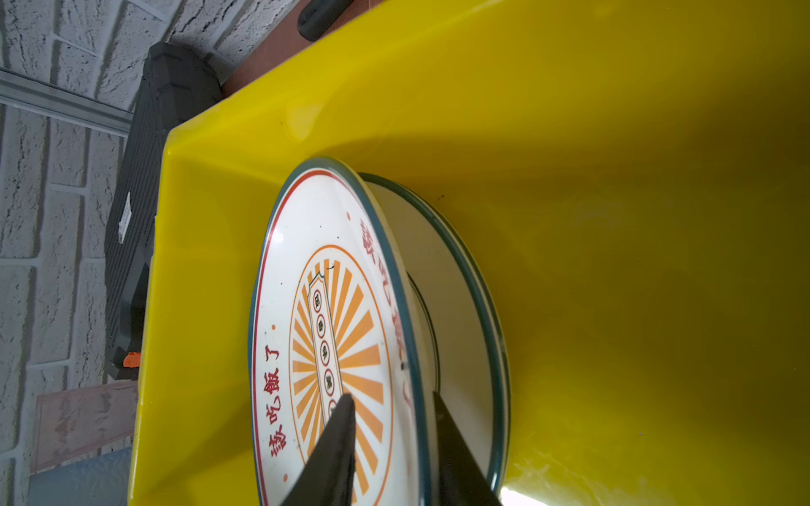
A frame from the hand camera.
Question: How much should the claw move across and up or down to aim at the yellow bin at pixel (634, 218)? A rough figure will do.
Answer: right: 9 cm and up: 5 cm

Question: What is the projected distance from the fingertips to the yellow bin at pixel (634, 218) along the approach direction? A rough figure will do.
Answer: 4 cm

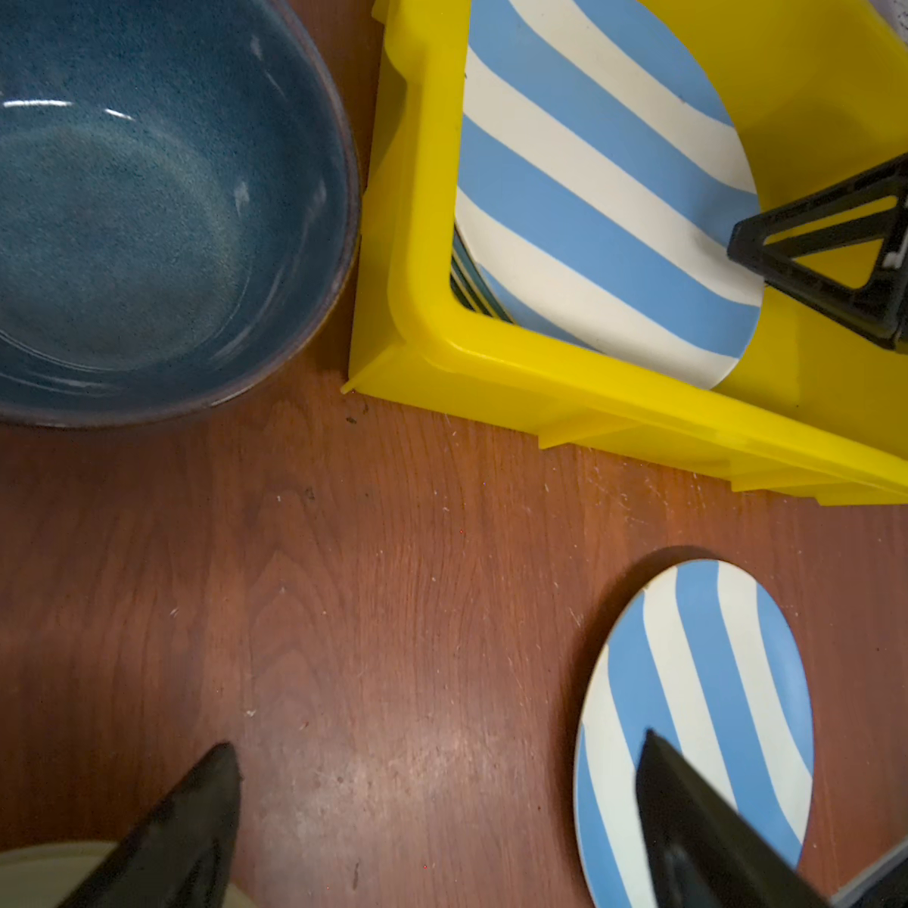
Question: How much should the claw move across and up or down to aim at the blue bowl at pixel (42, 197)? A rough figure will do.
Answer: left: 13 cm and up: 9 cm

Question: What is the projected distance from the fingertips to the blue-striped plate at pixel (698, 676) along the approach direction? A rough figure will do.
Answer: 15 cm

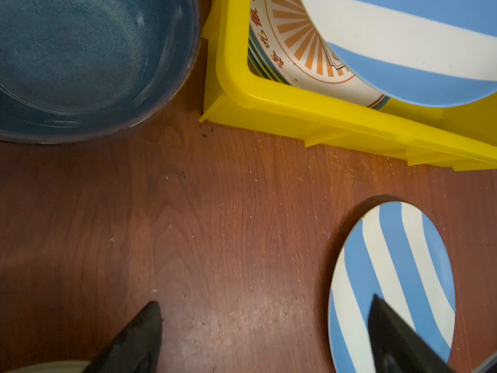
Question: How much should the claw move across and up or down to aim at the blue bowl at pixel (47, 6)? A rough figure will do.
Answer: left: 14 cm and up: 9 cm

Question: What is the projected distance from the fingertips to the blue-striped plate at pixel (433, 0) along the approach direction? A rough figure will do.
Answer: 12 cm

